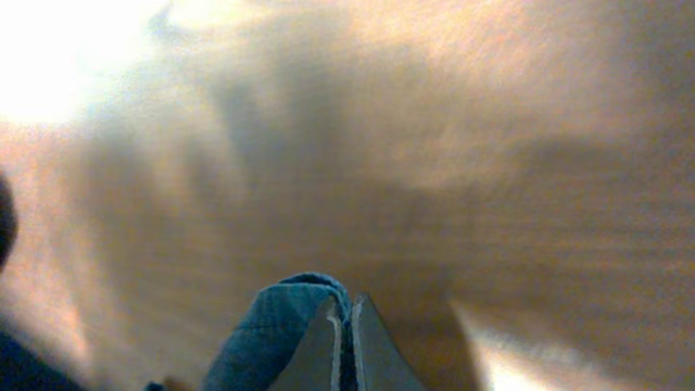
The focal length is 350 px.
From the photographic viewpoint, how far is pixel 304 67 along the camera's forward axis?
0.184 m

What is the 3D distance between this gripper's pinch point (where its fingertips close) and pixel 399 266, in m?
0.051

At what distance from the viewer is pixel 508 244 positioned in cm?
12.4

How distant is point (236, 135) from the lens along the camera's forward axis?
19.7 cm

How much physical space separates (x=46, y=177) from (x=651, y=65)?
395 millimetres

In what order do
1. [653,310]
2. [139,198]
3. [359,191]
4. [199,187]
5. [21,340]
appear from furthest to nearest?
[21,340]
[139,198]
[199,187]
[359,191]
[653,310]

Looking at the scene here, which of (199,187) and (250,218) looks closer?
(250,218)

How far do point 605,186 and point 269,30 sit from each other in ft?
0.589

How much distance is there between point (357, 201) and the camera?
0.155 m

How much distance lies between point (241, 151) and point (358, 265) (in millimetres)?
93

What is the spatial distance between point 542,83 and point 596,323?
0.084m

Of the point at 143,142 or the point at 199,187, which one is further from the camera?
the point at 143,142

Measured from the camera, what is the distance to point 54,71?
326 millimetres

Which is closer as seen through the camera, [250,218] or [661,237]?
[661,237]

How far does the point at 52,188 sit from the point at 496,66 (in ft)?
1.094

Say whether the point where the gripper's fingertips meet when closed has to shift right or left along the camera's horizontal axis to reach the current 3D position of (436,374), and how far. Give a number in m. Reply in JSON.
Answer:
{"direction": "right", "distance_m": 0.033}

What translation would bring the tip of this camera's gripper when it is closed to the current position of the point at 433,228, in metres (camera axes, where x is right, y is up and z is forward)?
(0.035, 0.021, 0.043)

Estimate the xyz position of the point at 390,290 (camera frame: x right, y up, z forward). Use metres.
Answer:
(0.018, -0.038, 0.140)

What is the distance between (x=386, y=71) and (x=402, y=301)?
0.101 metres

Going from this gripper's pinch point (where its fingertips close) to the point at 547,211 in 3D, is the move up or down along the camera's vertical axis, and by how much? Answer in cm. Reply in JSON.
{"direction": "up", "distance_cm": 2.9}

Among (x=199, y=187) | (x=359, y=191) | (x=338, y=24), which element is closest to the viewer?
(x=359, y=191)

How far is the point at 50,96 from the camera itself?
31.9 cm

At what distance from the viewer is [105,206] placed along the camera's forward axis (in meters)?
0.243

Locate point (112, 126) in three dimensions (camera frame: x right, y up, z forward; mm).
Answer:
(-172, 50, 260)

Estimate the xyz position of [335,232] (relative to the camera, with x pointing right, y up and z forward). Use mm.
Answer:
(-4, -17, 157)

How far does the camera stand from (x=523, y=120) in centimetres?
13.0

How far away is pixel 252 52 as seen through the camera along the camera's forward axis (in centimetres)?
20.5
